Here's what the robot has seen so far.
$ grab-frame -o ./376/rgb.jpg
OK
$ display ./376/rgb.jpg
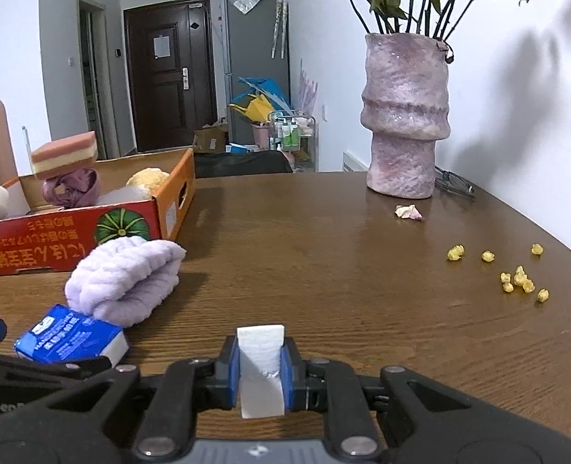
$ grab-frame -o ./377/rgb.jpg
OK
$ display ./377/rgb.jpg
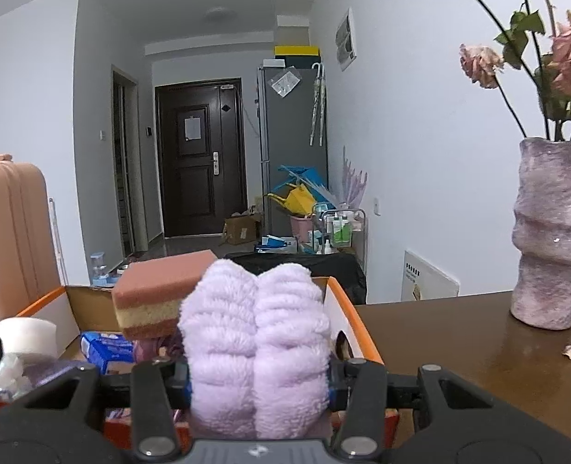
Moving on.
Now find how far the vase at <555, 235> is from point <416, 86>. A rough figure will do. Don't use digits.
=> Forty inches
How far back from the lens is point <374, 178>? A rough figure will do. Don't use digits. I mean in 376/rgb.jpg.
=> Twenty inches
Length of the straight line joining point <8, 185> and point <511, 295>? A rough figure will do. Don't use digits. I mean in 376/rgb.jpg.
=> Twenty-eight inches
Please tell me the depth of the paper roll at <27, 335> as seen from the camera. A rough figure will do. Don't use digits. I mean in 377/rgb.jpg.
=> Eight inches
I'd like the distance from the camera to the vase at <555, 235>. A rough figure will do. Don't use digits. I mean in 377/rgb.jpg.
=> Thirteen inches
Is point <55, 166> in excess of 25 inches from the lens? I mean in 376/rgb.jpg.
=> No
